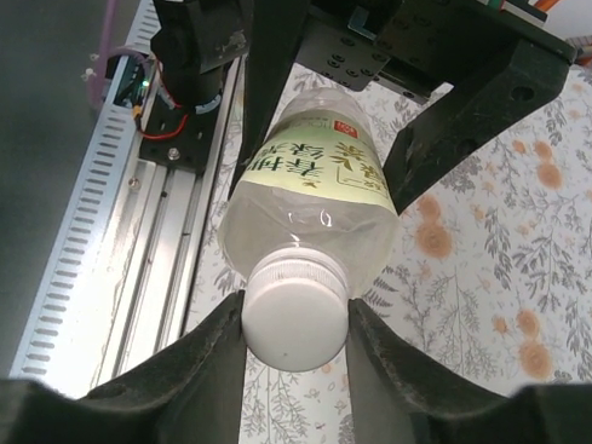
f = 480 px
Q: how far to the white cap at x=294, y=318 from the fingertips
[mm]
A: 19mm
